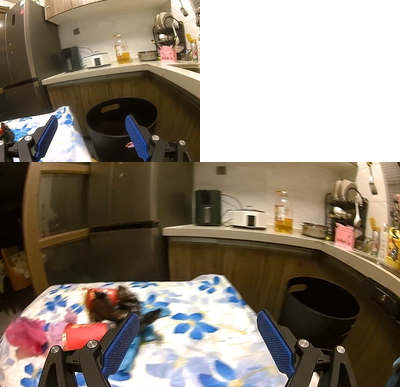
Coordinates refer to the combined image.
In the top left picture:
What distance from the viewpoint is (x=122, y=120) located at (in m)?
0.410

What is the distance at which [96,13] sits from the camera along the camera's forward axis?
3.945ft

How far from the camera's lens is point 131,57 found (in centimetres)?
129.4

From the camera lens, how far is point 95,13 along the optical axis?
119.9 cm

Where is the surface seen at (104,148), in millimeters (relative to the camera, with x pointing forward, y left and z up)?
(214, -15, -160)

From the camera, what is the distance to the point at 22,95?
86.6cm

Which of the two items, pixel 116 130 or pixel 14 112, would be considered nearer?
pixel 116 130

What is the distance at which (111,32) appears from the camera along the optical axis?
1265mm

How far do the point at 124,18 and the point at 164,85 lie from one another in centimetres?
109.8

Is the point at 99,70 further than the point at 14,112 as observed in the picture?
No

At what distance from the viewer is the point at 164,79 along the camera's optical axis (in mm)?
507

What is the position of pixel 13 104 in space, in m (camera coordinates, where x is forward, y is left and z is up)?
(0.939, 1.062, -0.272)

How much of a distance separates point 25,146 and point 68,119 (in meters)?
0.412

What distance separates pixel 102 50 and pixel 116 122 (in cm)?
108.3

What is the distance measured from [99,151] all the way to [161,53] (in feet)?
2.852

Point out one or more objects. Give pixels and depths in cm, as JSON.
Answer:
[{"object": "bin", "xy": [118, 132], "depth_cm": 41.3}, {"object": "wooden counter", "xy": [125, 68], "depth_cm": 78.6}, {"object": "dish rack", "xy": [167, 36], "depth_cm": 80.8}]

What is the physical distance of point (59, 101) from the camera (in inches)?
37.86
